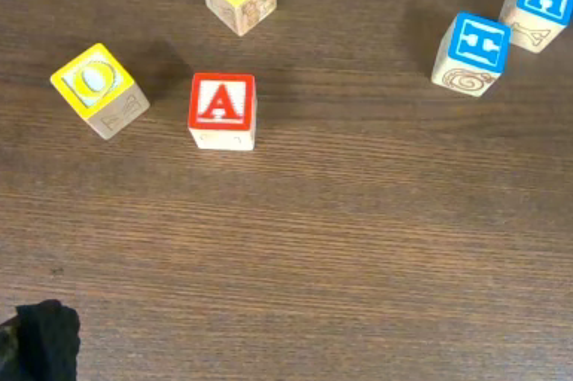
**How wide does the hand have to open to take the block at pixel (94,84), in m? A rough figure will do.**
0.04 metres

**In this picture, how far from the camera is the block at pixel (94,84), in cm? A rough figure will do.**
23 centimetres

